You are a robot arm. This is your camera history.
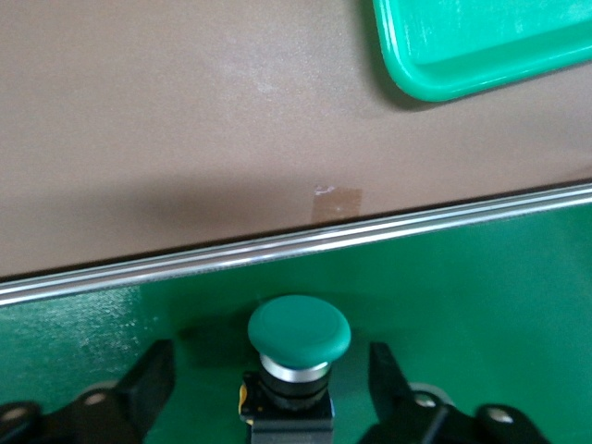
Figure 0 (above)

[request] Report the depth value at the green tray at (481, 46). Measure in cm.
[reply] 21 centimeters
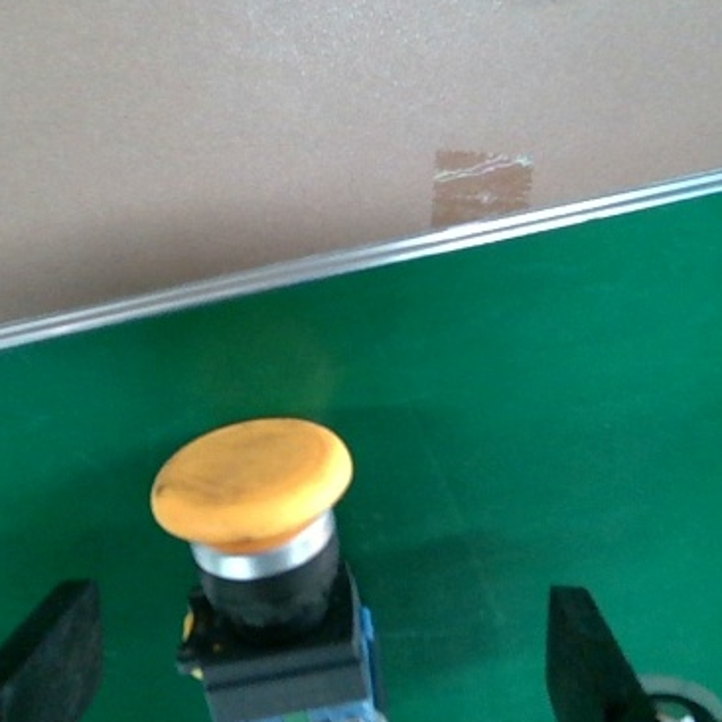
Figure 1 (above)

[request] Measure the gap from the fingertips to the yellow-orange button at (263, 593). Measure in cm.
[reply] 3 centimeters
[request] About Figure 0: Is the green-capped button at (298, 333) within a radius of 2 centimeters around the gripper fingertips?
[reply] no
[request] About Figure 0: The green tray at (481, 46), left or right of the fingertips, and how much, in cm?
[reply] right 12 centimeters
